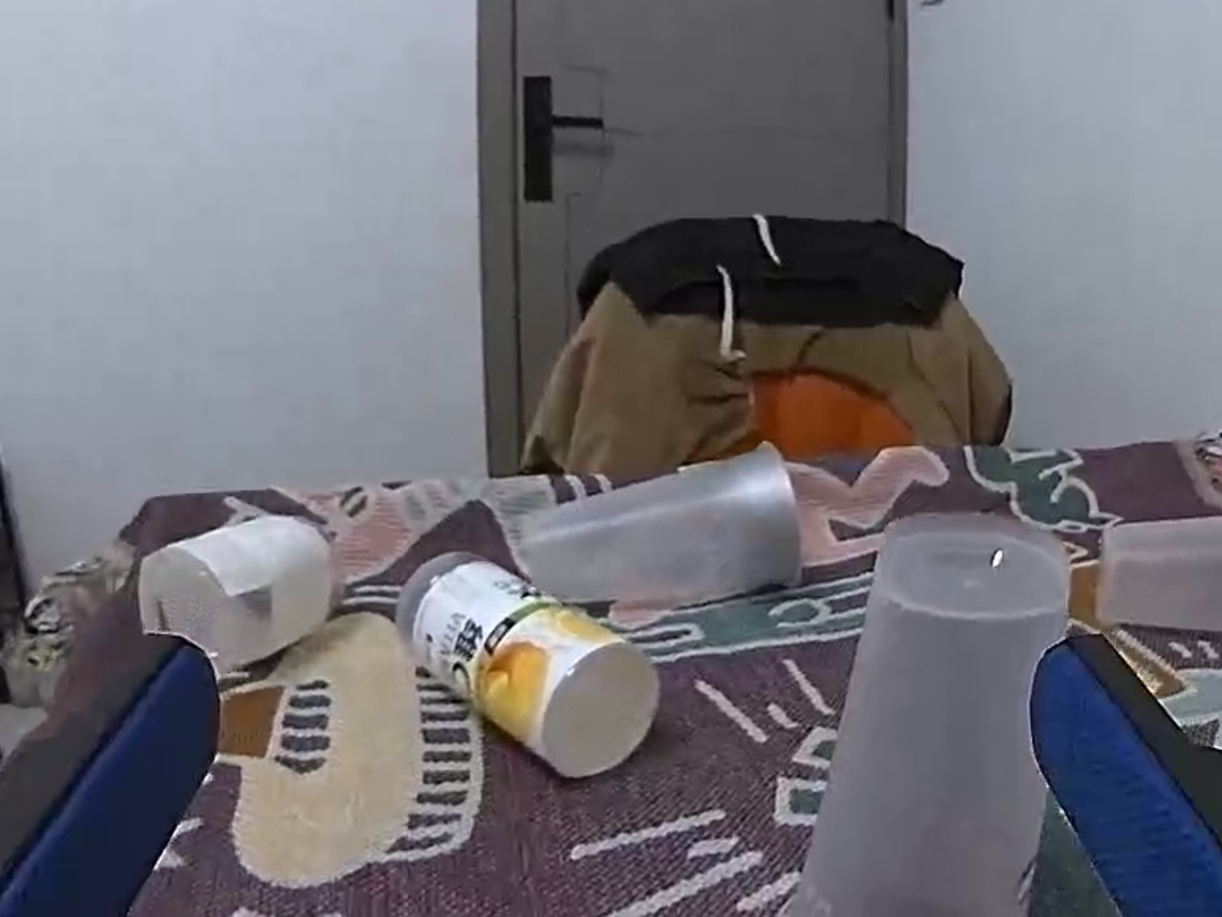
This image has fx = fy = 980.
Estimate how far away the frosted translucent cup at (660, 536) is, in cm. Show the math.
Physical size ≈ 7.2 cm
Opposite edges: (644, 481), (679, 603)
Size in pixels = √((679 - 644)² + (603 - 481)²) = 127 px
Distance from the camera = focal length · physical size / size in pixels = 980 · 7.2 / 127 = 55.6 cm
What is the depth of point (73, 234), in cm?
164.8
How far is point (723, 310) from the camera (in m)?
1.246
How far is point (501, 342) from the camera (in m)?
1.879
